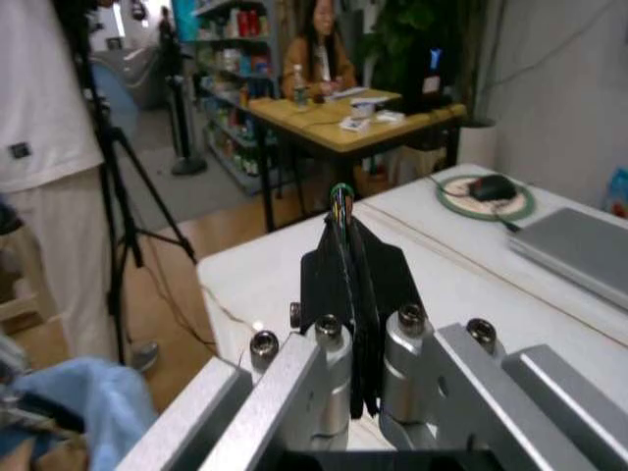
[INFO] z offset pixel column 217, row 213 from pixel column 587, row 122: 0.799 m
[INFO] range pixel column 260, row 318 to pixel column 615, row 322: 0.513 m
[INFO] camera-to-pixel column 260, row 318 distance: 0.519 m
[INFO] farther from lens, pixel column 615, row 322 or pixel column 416, row 159: pixel column 416, row 159
[INFO] pixel column 112, row 275 camera range: 1.129 m
